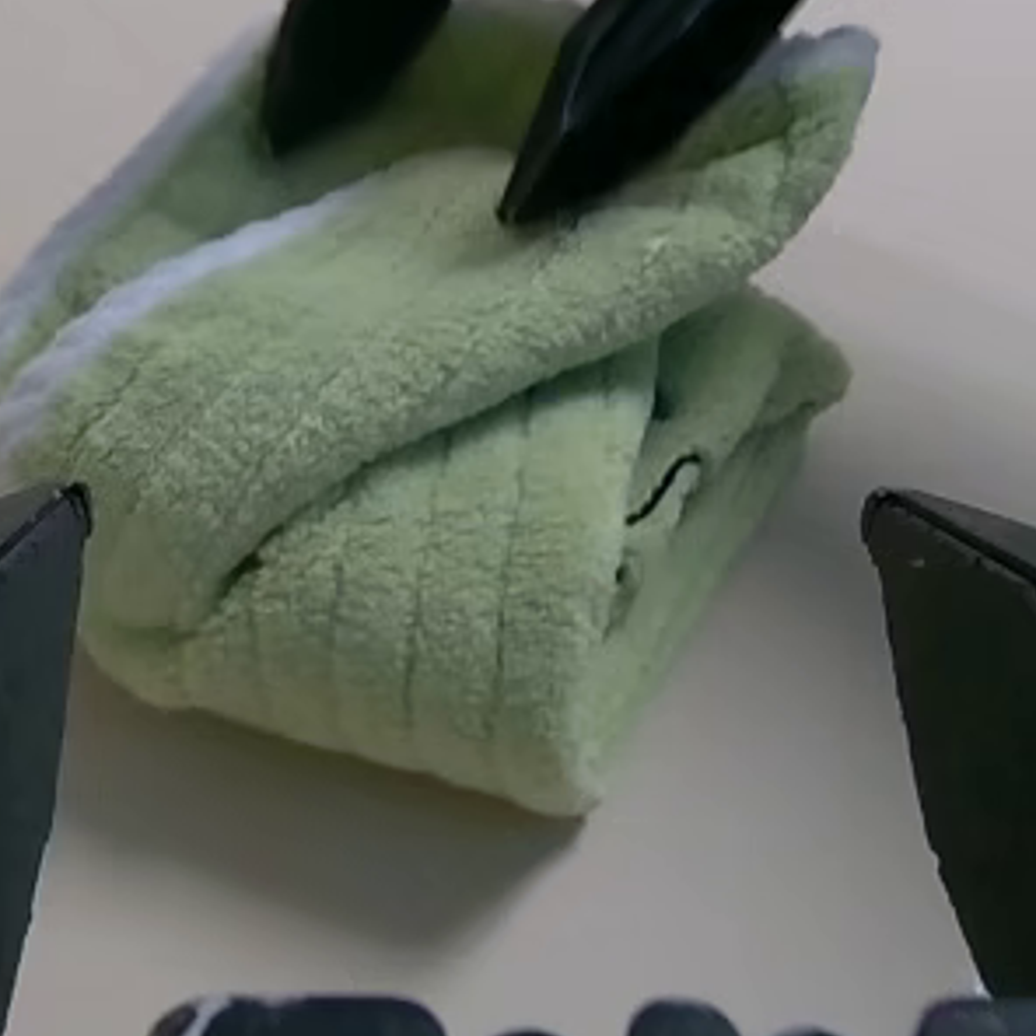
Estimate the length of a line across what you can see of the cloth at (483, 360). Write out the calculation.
Physical size ~ 15.5 cm
Edges: (52, 241), (797, 448)
Size in pixels = sqrt((797 - 52)**2 + (448 - 241)**2) = 773 px
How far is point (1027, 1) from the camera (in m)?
0.45
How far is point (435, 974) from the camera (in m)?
0.22
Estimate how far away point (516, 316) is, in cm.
20.6
